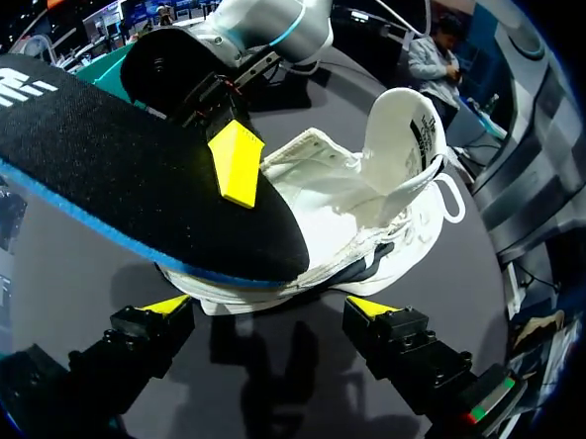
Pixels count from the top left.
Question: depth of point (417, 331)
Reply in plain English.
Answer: Around 68 millimeters.

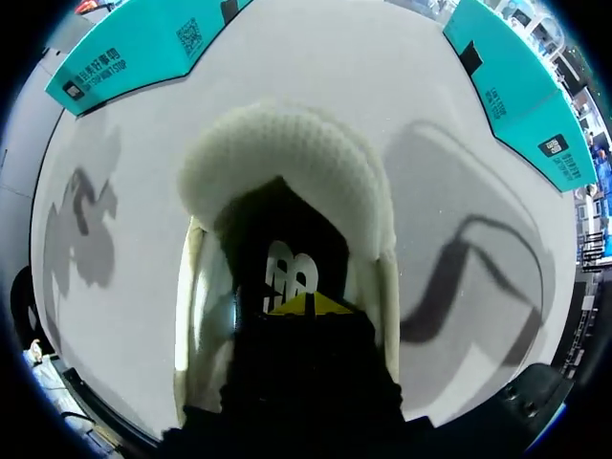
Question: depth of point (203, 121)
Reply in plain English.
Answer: Around 156 millimeters.

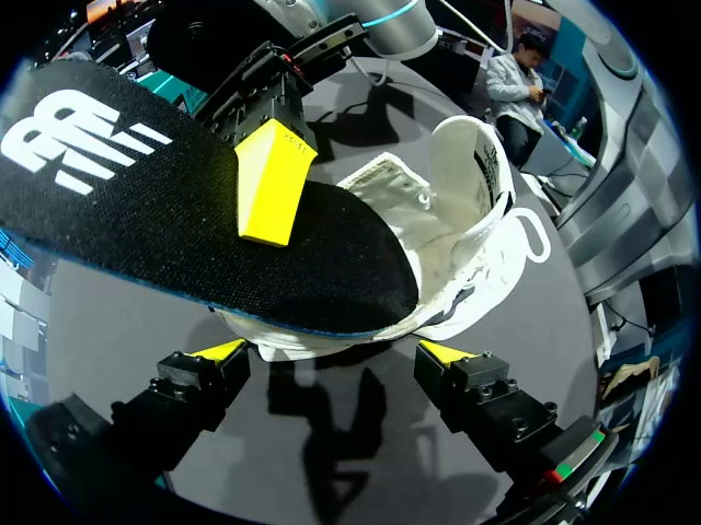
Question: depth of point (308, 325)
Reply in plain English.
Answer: Around 77 millimeters.

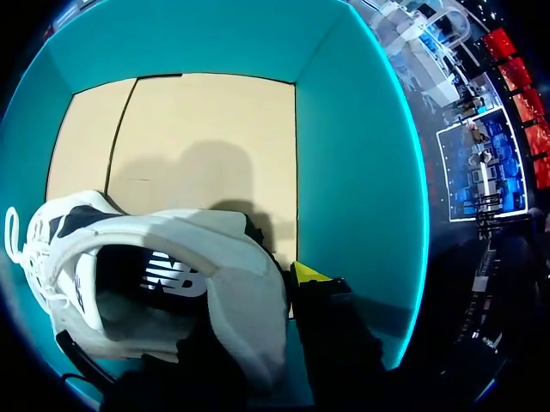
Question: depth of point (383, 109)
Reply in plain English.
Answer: Around 77 millimeters.

